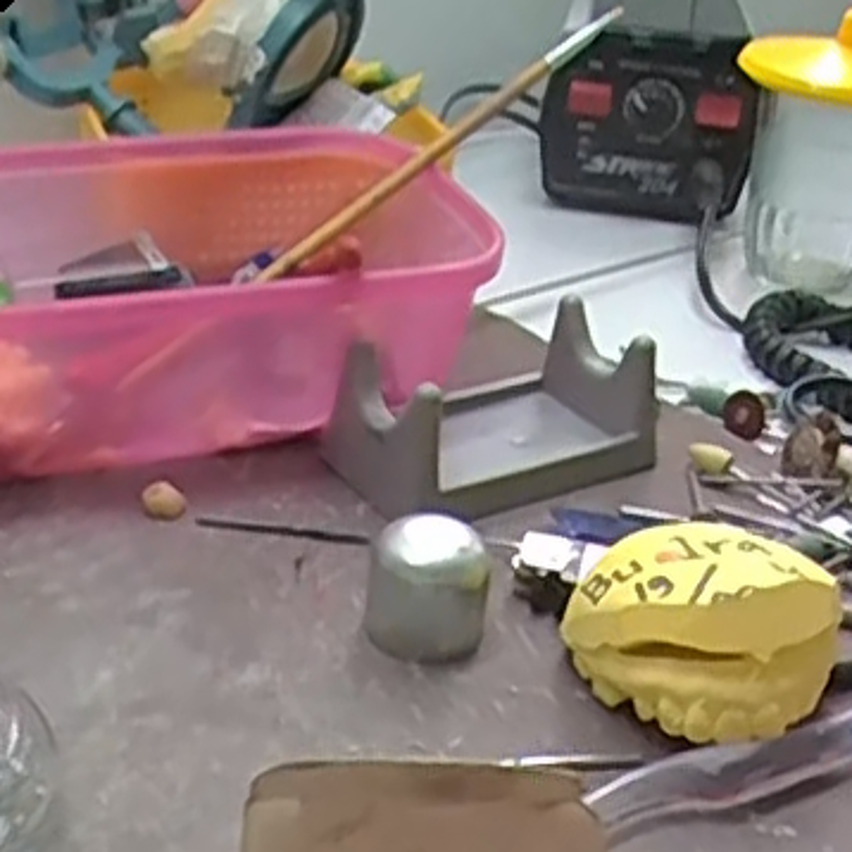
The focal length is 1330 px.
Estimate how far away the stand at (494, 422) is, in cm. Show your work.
Endpoints: (320, 450), (656, 379)
Physical size: about 10.7 cm
Apparent size = sqrt((656 - 320)^2 + (450 - 379)^2) = 343 px
Depth = focal length * physical size / apparent size = 1330 * 10.7 / 343 = 41.5 cm
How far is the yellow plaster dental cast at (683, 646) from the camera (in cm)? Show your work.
Endpoints: (559, 629), (838, 629)
Physical size: about 6.7 cm
Apparent size = 838 - 559 = 279 px
Depth = focal length * physical size / apparent size = 1330 * 6.7 / 279 = 31.9 cm
